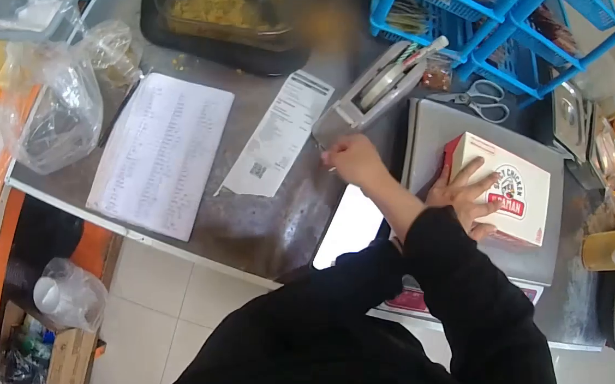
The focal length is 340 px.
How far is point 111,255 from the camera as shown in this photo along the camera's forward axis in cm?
105.5

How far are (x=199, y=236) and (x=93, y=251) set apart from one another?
81.2cm

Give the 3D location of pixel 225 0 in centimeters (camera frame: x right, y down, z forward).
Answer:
(-13.8, -36.1, 54.8)

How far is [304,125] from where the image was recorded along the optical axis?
21.10 inches

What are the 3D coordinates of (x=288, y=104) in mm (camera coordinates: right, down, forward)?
(-28, -142, 536)

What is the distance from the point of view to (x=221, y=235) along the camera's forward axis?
0.493 metres

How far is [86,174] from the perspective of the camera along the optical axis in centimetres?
46.7

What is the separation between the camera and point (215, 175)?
50.3 cm

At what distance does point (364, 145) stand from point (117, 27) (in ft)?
1.320

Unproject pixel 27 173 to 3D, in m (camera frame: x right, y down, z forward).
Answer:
(-0.496, -0.030, 0.451)

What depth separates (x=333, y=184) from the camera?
525 millimetres

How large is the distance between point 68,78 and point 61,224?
939 mm

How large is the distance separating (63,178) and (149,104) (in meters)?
0.200

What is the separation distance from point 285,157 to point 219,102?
0.139 m

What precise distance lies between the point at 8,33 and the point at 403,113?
735 millimetres

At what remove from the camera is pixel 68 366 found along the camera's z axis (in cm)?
79.6

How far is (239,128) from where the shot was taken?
52.0 centimetres

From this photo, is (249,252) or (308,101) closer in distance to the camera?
(249,252)

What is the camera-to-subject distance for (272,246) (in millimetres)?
499
